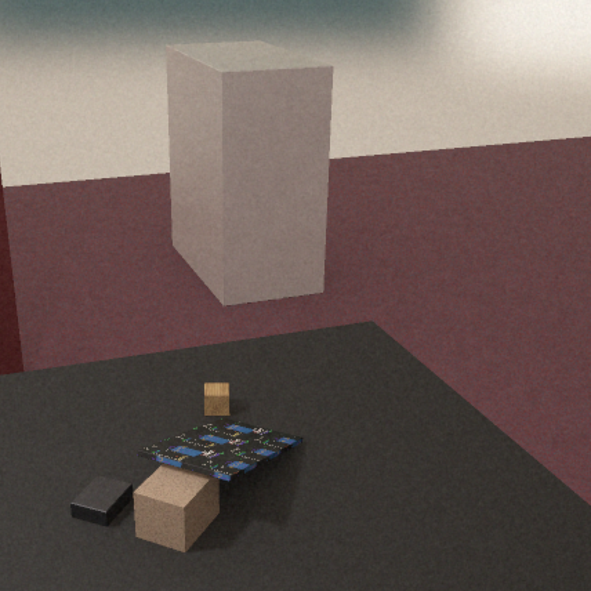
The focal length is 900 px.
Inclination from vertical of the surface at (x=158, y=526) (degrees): 0°
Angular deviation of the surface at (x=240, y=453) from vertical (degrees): 72°
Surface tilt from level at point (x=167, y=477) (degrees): 0°
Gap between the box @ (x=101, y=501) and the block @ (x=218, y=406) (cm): 17.4 cm
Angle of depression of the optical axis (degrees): 22°
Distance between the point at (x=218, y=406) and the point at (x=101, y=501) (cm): 22.1 cm
